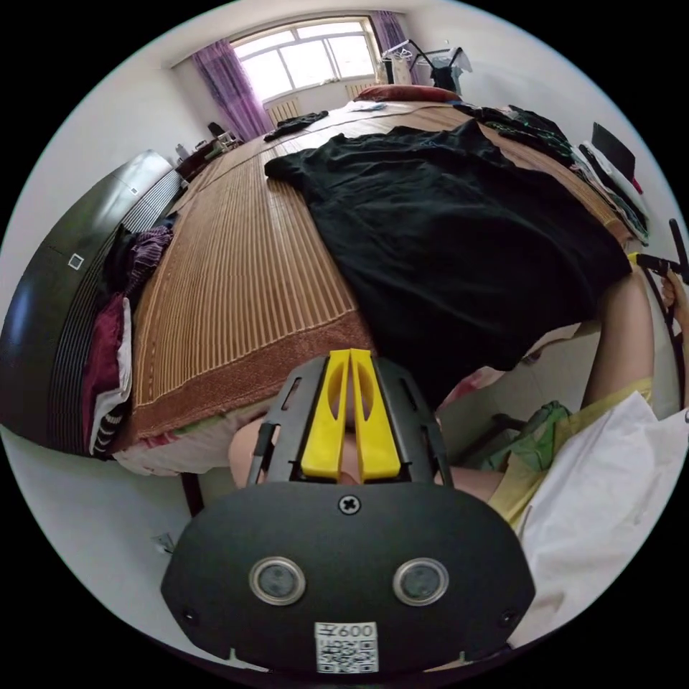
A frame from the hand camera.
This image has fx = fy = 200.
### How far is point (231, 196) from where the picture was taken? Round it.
Somewhere near 47 cm.

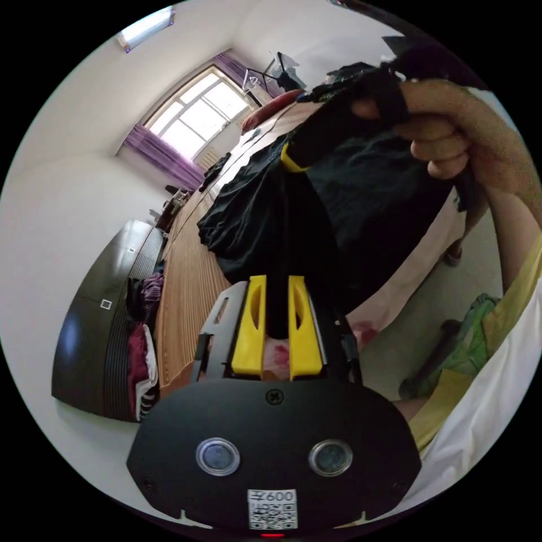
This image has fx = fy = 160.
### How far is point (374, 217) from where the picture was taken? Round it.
Somewhere near 18 cm.

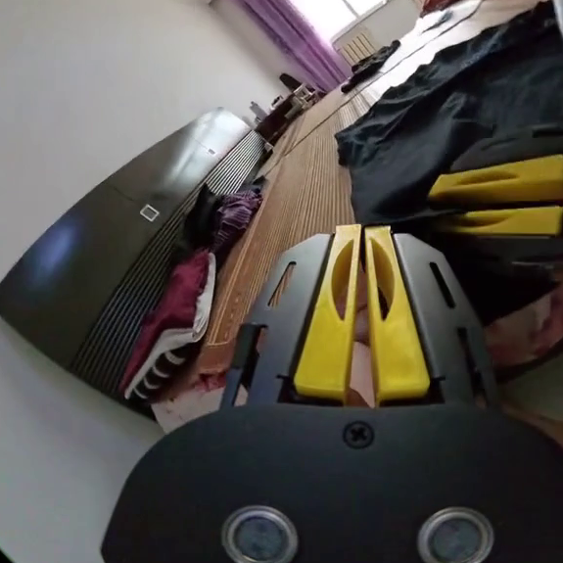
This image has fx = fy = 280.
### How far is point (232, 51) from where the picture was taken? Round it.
Somewhere near 288 cm.

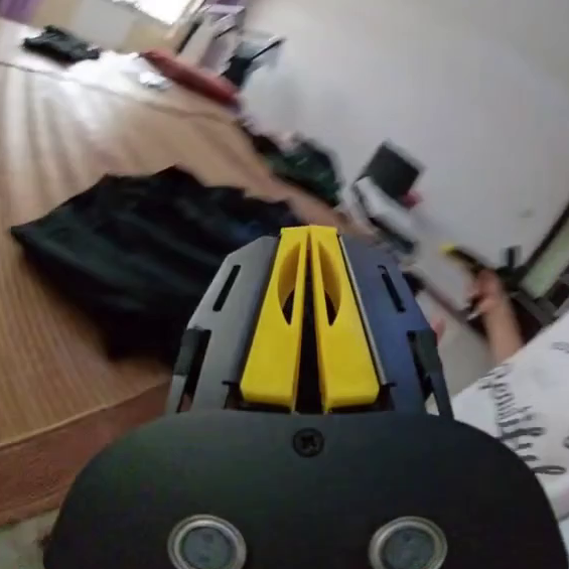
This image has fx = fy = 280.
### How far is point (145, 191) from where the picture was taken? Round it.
Somewhere near 38 cm.

